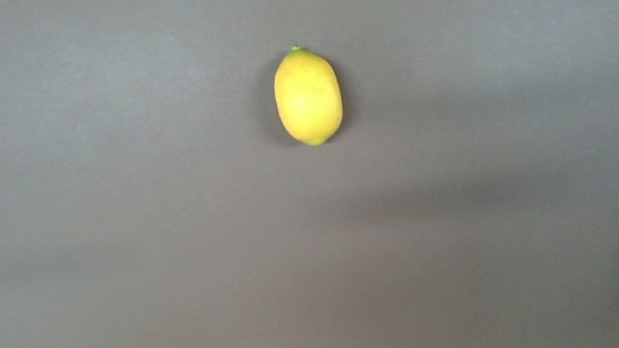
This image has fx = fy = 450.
Quick check: width of the lemon at column 307, row 88 (cm)?
6.0 centimetres
From end to end, how long is the lemon at column 307, row 88 (cm)?
9.4 centimetres
How far away from the viewer does the lemon at column 307, row 88 sit (cm)?
40.7 centimetres
